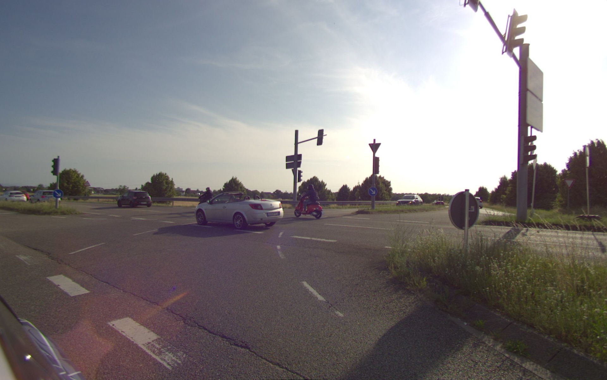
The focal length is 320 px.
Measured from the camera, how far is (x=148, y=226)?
530 inches

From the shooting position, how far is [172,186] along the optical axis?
1993 inches

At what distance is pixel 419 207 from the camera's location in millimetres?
24773

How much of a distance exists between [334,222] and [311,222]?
3.59ft

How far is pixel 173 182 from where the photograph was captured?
51.6 metres

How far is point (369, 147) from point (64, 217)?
62.8ft

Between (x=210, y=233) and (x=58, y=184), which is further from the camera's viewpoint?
(x=58, y=184)

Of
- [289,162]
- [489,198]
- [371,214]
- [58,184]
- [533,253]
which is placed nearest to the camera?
[533,253]

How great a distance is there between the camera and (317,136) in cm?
2818

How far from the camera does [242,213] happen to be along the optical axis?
1159 centimetres

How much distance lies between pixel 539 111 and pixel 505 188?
5724 centimetres

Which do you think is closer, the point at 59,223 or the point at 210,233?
the point at 210,233

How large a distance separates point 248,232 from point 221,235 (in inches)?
37.6

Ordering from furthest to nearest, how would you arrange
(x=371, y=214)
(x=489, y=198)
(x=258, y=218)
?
(x=489, y=198)
(x=371, y=214)
(x=258, y=218)

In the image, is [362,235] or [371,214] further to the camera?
[371,214]

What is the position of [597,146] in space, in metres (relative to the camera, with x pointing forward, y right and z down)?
(33.75, 31.93, -4.40)

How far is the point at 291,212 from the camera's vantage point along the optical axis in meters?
11.2

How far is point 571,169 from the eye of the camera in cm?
3428

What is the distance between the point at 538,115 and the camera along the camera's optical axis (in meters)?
13.7

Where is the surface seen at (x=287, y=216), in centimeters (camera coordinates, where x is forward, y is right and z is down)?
(1120, -39, 94)

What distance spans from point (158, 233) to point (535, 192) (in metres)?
54.0

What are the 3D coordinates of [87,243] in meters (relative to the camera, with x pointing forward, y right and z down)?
(8.99, -6.03, 1.52)

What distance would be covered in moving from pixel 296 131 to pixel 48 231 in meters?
21.7
